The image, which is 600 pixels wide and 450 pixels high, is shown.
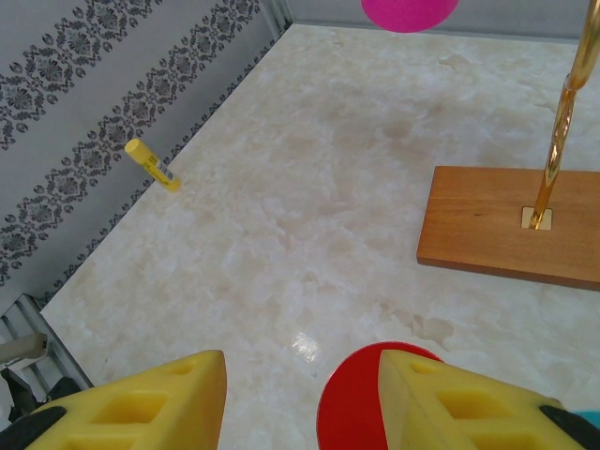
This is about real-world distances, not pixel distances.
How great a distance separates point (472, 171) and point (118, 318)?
1.628 ft

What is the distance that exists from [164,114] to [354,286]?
50.9 centimetres

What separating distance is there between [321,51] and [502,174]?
422mm

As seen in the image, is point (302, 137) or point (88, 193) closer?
point (302, 137)

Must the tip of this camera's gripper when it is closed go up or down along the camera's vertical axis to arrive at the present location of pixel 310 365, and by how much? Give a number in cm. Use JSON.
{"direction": "down", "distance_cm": 10.7}

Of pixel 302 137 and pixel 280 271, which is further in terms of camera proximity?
pixel 302 137

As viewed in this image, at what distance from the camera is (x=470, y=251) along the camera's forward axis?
1.202ft

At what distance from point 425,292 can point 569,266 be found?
5.07 inches

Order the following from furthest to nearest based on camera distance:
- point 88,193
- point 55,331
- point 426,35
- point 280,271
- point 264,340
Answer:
point 88,193 → point 426,35 → point 55,331 → point 280,271 → point 264,340

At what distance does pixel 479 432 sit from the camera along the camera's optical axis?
5.8 centimetres

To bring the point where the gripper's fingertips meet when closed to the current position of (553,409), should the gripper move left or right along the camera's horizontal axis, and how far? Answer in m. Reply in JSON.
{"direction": "right", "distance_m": 0.043}

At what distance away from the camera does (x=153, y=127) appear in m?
0.686

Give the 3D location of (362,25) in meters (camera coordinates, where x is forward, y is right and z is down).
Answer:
(0.677, 0.115, -0.376)

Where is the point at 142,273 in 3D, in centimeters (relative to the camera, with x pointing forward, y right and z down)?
(54.1, -23.1, 6.5)

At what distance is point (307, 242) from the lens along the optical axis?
18.35 inches

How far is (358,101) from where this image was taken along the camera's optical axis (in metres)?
0.565

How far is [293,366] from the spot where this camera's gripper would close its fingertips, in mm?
318

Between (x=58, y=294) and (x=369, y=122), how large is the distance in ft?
1.817

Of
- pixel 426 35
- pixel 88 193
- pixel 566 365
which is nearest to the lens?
pixel 566 365

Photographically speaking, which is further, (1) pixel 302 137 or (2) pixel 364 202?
(1) pixel 302 137

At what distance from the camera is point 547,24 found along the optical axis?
513mm

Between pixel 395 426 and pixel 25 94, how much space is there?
2.138 feet

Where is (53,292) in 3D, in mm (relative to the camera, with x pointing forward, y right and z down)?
(658, -444, 115)

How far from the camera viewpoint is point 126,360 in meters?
0.472

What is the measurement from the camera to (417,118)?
0.506 meters

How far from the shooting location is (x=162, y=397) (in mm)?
69

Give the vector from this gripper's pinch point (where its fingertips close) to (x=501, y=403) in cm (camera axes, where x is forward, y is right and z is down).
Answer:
(-2.8, 3.6, -0.4)
